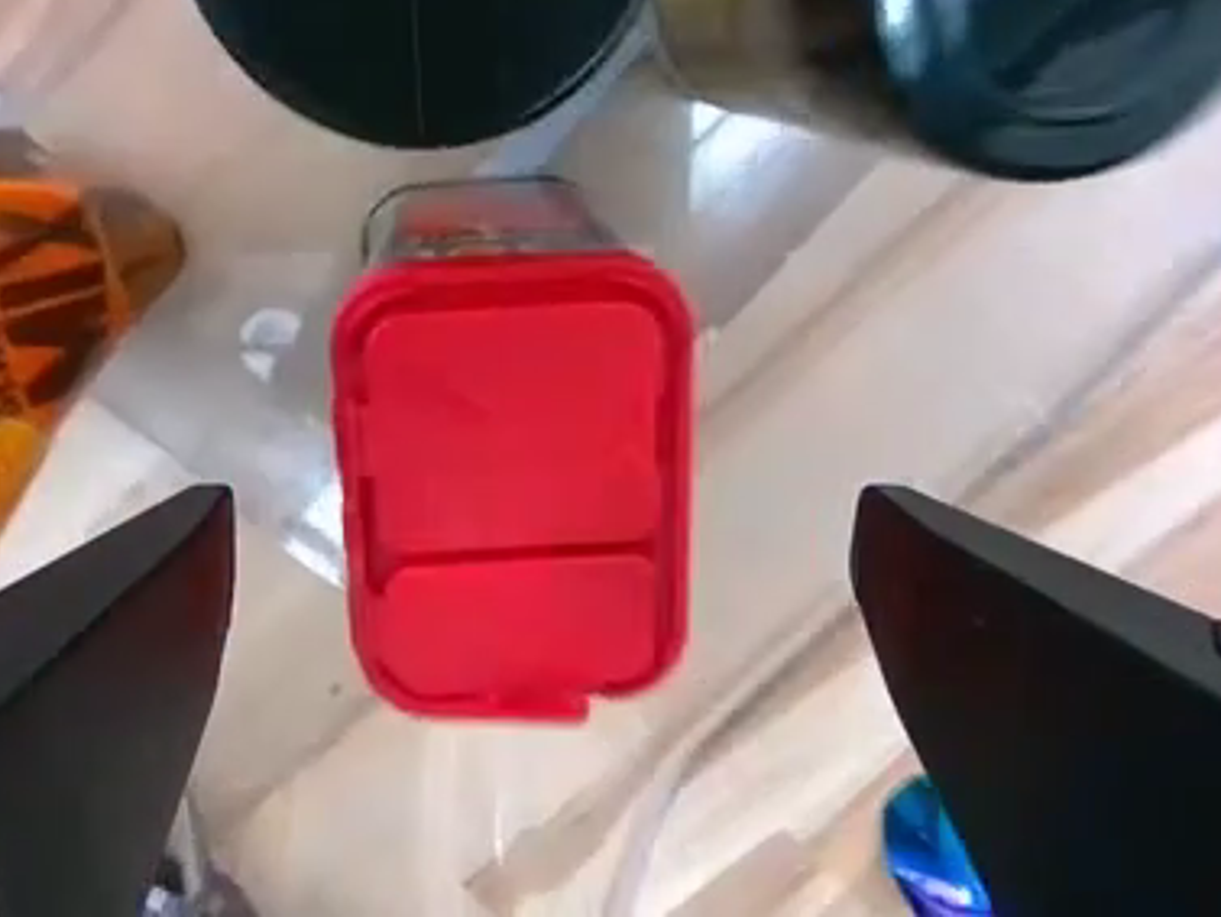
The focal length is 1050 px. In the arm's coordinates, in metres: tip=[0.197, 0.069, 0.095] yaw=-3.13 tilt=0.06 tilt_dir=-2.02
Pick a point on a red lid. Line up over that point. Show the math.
Red lid: at (506, 354)
Going straight down, the gripper lands at: (532, 441)
Gap right in the image ~ -0.004 m
Gap up in the image ~ 0.011 m
Image right, in the arm's axes = (cos(yaw), sin(yaw)) = (cos(-3.13), sin(-3.13)) = (-1.000, -0.012)
Image up, in the arm's axes = (-sin(yaw), cos(yaw)) = (0.012, -1.000)
Move = gap right * image right + gap up * image up = -0.004 * (-1.000, -0.012) + 0.011 * (0.012, -1.000) = (0.004, -0.011) m
Target = tip + move = (0.197, 0.069) + (0.004, -0.011) = (0.201, 0.058) m
Length of the move = sqrt(0.004**2 + (-0.011)**2) = 0.012 m
Lined up before moving (within 0.02 m)? 0.012 < 0.02, so yes
